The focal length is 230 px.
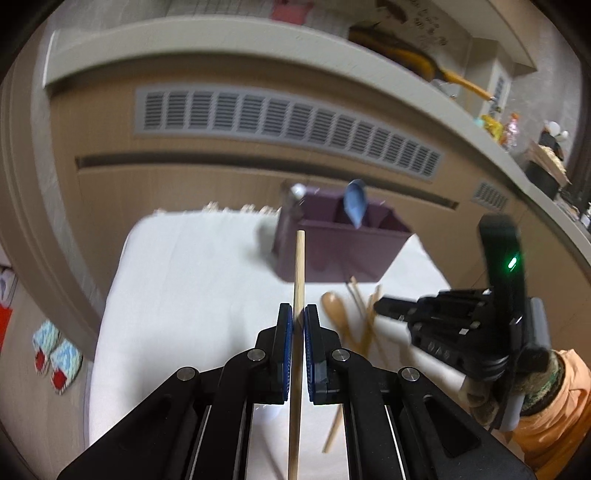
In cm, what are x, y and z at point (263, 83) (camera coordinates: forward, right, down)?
(25.9, -4.7, -23.7)

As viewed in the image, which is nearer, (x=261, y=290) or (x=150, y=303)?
(x=150, y=303)

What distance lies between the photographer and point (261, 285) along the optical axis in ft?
0.985

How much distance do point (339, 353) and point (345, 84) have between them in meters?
0.360

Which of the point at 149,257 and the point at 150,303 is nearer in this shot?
the point at 150,303

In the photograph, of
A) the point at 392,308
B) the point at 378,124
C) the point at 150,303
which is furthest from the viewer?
the point at 378,124

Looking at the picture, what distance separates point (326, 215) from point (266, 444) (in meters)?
0.305

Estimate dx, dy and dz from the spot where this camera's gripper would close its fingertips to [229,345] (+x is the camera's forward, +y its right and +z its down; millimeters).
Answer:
(95, -73, 70)

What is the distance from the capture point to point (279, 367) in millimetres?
79

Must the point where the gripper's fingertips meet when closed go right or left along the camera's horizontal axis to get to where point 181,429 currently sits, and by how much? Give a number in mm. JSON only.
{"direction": "left", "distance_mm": 32}

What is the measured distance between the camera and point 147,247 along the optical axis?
0.288 metres

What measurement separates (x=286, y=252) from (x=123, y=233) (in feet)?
1.130

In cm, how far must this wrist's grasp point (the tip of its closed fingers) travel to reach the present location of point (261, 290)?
17.2

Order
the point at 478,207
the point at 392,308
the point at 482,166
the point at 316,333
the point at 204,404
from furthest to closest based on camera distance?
the point at 478,207 → the point at 482,166 → the point at 392,308 → the point at 316,333 → the point at 204,404

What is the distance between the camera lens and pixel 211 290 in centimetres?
27.3

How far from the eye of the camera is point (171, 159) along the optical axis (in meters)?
0.309

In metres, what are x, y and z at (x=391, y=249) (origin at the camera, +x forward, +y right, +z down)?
(0.311, 0.138, 0.000)

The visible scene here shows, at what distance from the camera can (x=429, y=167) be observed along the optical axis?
410 millimetres

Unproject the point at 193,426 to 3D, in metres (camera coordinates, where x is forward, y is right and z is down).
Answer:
(0.050, -0.033, 0.056)

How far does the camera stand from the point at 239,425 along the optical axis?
49 millimetres

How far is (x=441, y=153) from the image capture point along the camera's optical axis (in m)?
0.392

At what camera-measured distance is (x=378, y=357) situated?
254 mm

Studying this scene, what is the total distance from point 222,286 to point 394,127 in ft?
1.269

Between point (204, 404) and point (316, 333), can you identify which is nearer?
point (204, 404)

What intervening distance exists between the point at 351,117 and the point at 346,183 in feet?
0.424

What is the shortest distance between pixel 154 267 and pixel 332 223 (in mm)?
271

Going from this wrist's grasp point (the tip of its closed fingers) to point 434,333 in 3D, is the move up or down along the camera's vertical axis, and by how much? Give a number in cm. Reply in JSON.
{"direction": "down", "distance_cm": 2.9}
